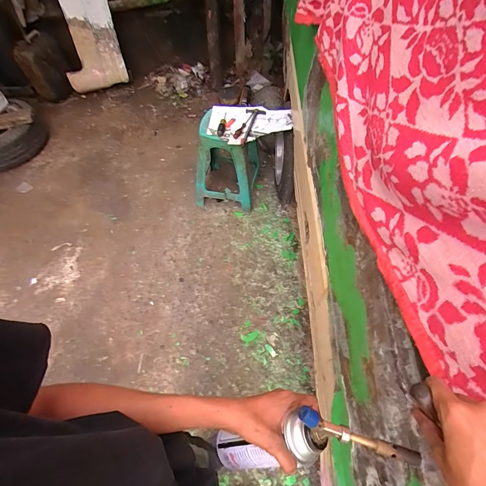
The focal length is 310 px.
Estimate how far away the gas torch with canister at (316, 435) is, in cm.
40.8
